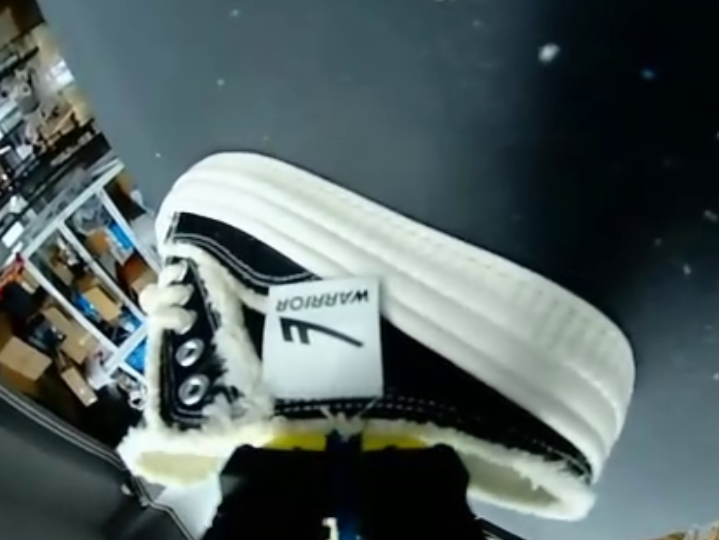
Could you estimate how much farther pixel column 89, row 514 is from the camera than pixel column 462, row 209? Reply in plain English. Something like 233.5 cm.
Need to know if pixel column 63, row 344 is further from the camera than pixel column 134, row 486. no
Can you see whether pixel column 202, row 328 or pixel column 340, row 49 is farther from the camera? Reply in plain English. Pixel column 202, row 328.
Calculate the distance from pixel column 202, row 328 to pixel column 462, row 209. Reply in plain English. My estimate is 9.7 cm.
Taking depth into account, what's the distance between pixel column 134, row 486 and pixel column 349, row 135? Reply in plain English. About 469.7 cm apart.
